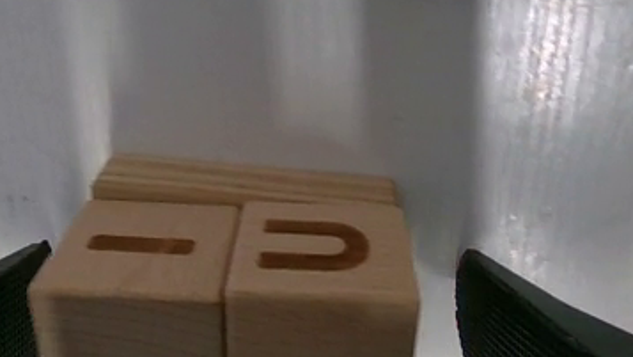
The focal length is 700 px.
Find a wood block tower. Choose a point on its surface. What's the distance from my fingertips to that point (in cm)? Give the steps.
Where the fingertips would meet: at (251, 259), depth ~ 14.9 cm
Wood block tower: at (231, 315), depth ~ 10.6 cm
Forward = object depth - fingertip depth = 10.6 - 14.9 = -4.3 cm
Right of the fingertips ~ -0.1 cm
Down from the fingertips ~ 0.3 cm
Straight-line distance = sqrt(forward**2 + right**2 + down**2) = sqrt((-4.3)**2 + (-0.1)**2 + 0.3**2) = 4.3 cm
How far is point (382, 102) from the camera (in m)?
0.134
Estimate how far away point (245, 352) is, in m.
0.109
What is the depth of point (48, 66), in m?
0.135
